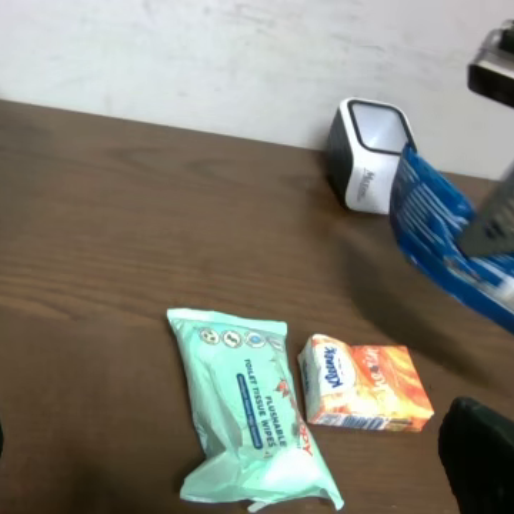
Is the small orange-white packet at <364, 393> found on the right side of the jaws from the camera's view?
(A) No
(B) Yes
B

Which way is the wipes packet at <263, 466> from the gripper, left or right?
(A) right
(B) left
A

Ignoring left-right and up-down, how far ahead of the fingers along the gripper's pointing direction is the wipes packet at <263, 466>?
(A) 0.090 m
(B) 0.050 m
(C) 0.163 m
A

How far does the small orange-white packet at <364, 393> lie from the point of view of this shot?
(A) 0.276 m
(B) 0.107 m
(C) 0.172 m
A

